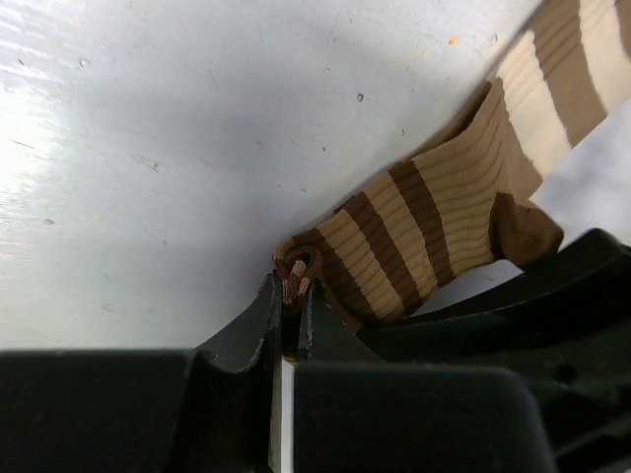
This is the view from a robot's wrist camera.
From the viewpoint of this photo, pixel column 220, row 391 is 4.4cm away.
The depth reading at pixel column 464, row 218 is 17.5cm.
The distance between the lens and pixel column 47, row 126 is 10.7cm.
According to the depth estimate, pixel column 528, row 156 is 18.8cm from the camera.
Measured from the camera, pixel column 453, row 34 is 14.6cm away.
